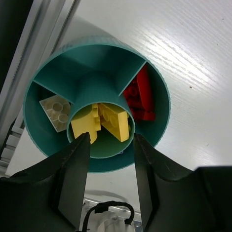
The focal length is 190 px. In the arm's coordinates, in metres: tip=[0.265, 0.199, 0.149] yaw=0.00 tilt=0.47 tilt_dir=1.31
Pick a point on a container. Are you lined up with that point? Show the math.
Container: at (89, 56)
Spot straight below the gripper: (107, 116)
Gap right in the picture ≈ -0.014 m
Gap up in the picture ≈ 0.045 m
Picture right, in the arm's axes = (cos(yaw), sin(yaw)) = (cos(0.00), sin(0.00)) = (1.000, 0.000)
Picture up, in the arm's axes = (-sin(yaw), cos(yaw)) = (0.000, 1.000)
Move = gap right × picture right + gap up × picture up = -0.014 × (1.000, 0.000) + 0.045 × (0.000, 1.000) = (-0.014, 0.045) m
Target = tip + move = (0.265, 0.199) + (-0.014, 0.045) = (0.251, 0.244) m
Distance to move = √((-0.014)² + 0.045²) = 0.047 m
Lined up (within 0.02 m)? 0.047 ≥ 0.02, so no
